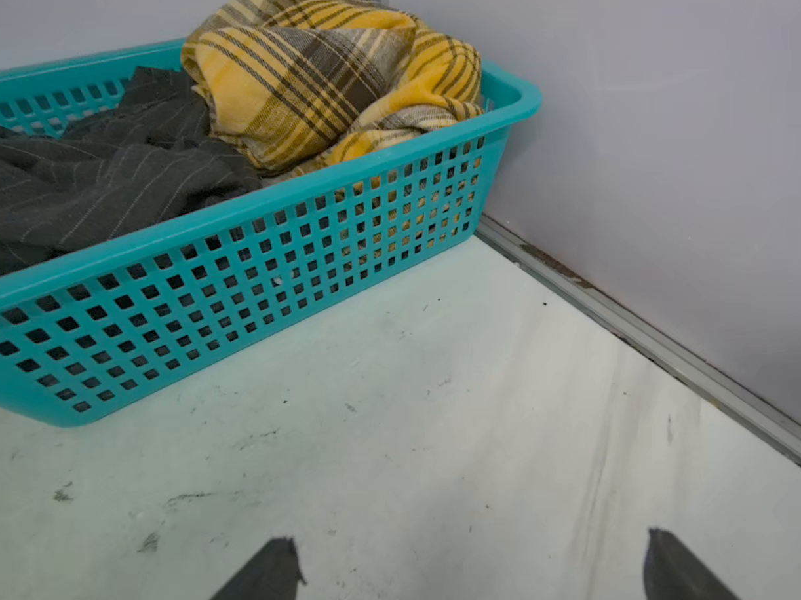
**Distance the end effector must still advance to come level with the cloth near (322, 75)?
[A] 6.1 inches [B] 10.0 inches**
[B]

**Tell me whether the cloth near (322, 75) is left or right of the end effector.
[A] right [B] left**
[B]

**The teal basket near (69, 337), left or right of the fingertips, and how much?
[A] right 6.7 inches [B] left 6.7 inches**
[B]

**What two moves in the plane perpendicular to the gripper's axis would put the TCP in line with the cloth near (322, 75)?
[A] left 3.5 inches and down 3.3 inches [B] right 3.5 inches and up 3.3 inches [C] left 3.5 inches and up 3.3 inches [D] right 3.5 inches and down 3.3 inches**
[C]

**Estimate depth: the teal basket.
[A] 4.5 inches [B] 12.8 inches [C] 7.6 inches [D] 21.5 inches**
[C]

